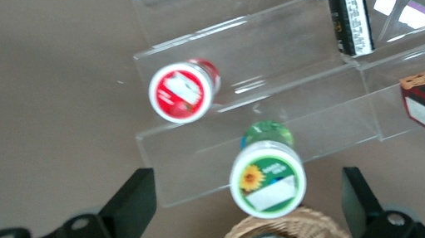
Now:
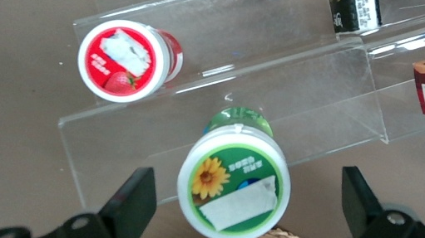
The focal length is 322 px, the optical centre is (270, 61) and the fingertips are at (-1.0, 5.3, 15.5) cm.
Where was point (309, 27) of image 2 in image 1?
[319, 47]
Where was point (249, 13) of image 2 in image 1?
[269, 40]
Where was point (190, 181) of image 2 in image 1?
[238, 180]
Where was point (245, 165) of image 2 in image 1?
[274, 169]
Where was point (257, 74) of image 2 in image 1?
[278, 94]
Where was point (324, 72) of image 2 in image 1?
[329, 90]
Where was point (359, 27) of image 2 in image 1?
[356, 53]
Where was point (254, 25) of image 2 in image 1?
[274, 49]
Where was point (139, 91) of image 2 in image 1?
[194, 115]
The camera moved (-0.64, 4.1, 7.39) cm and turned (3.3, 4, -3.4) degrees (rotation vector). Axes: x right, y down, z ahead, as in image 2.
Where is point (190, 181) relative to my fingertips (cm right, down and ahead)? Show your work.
Match in image 1: (238, 180)
Lens distortion: small
With the camera's turn undone = (238, 180) rotated by (-3.3, -4, 3.4) degrees = (206, 200)
Disparity in y = 200 - 181 = 19 px
Pixels from centre = 200 - 61 = 139 px
Depth = (focal length · move down - pixels from centre · move ahead) / disparity = (322 · 4.1 - 139 · 7.39) / 19 = (1320.2 - 1027.21) / 19 = 292.99 / 19 = 15.4 cm
Right of the camera = (x - centre x) · depth / focal length = (190 - 270) · 15.4 / 322 = -3.8 cm
Down from the camera = (y - centre y) · depth / focal length = (181 - 61) · 15.4 / 322 = 5.7 cm
Offset = (right, down, depth) - fingertips = (-3.8, 5.7, 15.4) - (-1.0, 5.3, 15.5) = (-2.8, 0.4, -0.1) cm
Between the fingers? maybe
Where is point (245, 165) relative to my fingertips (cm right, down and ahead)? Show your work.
Match in image 1: (274, 169)
Lens distortion: small
With the camera's turn undone = (274, 169) rotated by (-3.3, -4, 3.4) degrees = (244, 190)
Disparity in y = 190 - 165 = 25 px
Pixels from centre = 190 - 61 = 129 px
Depth = (focal length · move down - pixels from centre · move ahead) / disparity = (322 · 4.1 - 129 · 7.39) / 25 = (1320.2 - 953.31) / 25 = 366.89 / 25 = 14.7 cm
Right of the camera = (x - centre x) · depth / focal length = (245 - 270) · 14.7 / 322 = -1.1 cm
Down from the camera = (y - centre y) · depth / focal length = (165 - 61) · 14.7 / 322 = 4.7 cm
Offset = (right, down, depth) - fingertips = (-1.1, 4.7, 14.7) - (-1.0, 5.3, 15.5) = (-0.1, -0.6, -0.8) cm
Between the fingers? yes
